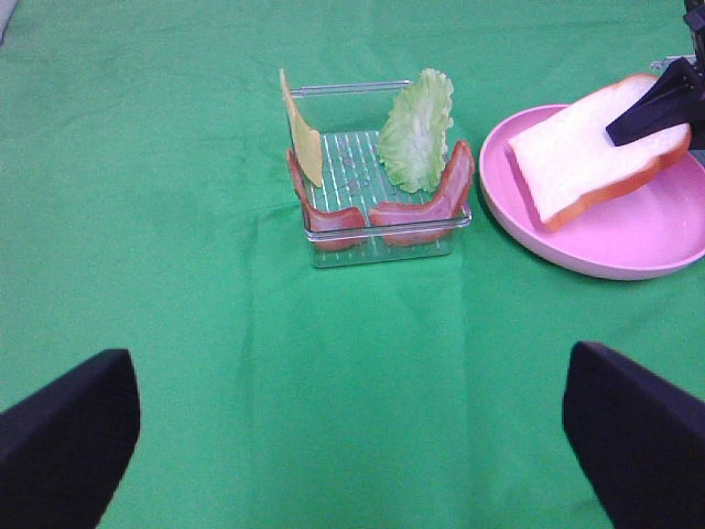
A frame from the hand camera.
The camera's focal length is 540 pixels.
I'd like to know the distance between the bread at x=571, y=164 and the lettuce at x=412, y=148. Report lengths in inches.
5.4 inches.

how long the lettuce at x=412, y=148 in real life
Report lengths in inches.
4.3 inches.

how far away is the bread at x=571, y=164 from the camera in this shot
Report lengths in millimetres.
467 millimetres.

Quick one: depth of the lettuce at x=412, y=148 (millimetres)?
496 millimetres.

